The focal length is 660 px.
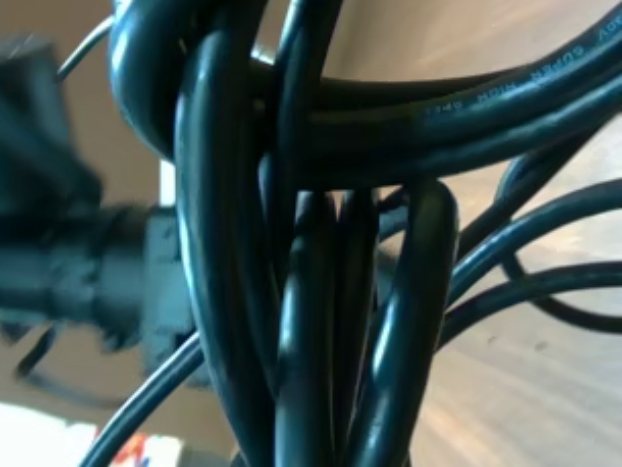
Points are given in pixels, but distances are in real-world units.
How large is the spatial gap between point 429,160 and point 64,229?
22.8cm

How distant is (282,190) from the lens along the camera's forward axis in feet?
0.272

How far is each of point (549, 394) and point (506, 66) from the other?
0.286m

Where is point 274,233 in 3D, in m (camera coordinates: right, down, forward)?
(-0.005, 0.000, 0.083)

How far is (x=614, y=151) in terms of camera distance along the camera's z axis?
40.3cm

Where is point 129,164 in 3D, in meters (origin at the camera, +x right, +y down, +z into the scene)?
(-0.267, -0.103, 0.981)

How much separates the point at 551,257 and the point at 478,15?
0.299 metres

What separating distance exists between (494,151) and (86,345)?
97.0 cm

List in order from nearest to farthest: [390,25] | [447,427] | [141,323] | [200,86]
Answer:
[200,86], [141,323], [447,427], [390,25]

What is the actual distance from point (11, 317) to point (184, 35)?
10.30 inches

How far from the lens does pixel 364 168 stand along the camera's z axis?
0.275ft

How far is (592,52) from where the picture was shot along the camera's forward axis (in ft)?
0.250

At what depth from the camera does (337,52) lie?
3.562ft

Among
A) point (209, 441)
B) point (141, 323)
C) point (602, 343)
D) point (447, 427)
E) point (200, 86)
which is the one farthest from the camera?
point (209, 441)

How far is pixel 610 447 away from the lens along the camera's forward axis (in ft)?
1.144

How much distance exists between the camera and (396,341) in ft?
0.253

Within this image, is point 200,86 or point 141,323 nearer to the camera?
point 200,86

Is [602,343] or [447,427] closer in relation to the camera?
[602,343]

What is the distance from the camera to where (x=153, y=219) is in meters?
0.250

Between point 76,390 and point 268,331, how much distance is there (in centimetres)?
98.3

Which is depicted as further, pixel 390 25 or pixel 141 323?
pixel 390 25

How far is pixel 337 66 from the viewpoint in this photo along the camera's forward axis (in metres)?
1.063

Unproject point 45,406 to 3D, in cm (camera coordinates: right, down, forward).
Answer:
(-38.7, 25.3, 97.2)
